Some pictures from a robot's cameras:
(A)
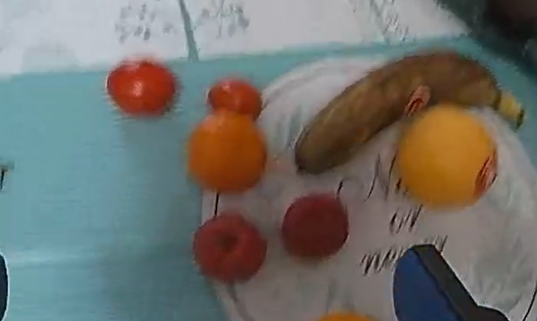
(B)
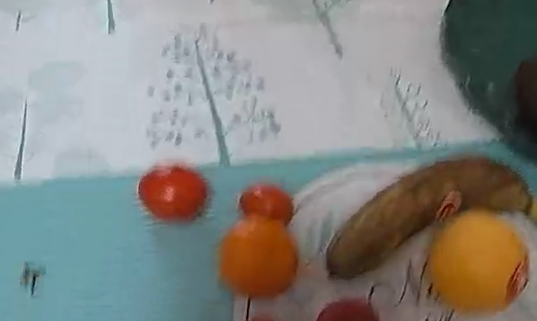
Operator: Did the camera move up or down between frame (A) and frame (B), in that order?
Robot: up
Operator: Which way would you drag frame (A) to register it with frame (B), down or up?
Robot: down
